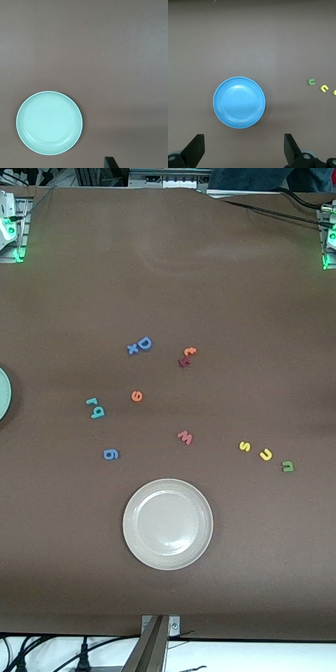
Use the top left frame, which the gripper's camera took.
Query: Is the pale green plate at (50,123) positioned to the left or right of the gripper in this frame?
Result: left
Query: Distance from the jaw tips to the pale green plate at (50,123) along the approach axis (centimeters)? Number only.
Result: 38.6
